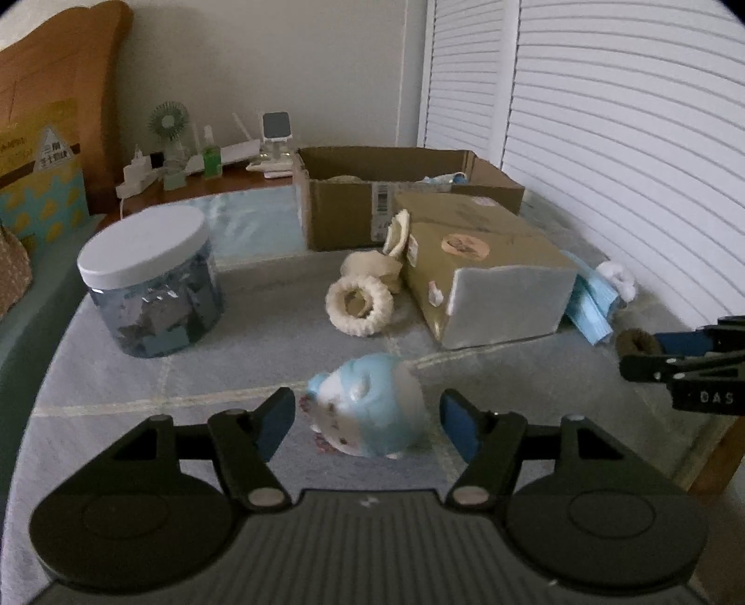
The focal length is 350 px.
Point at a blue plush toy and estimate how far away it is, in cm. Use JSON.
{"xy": [368, 410], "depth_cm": 12.1}
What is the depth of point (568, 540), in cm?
4.2
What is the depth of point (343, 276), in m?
0.255
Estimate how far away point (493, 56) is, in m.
0.519
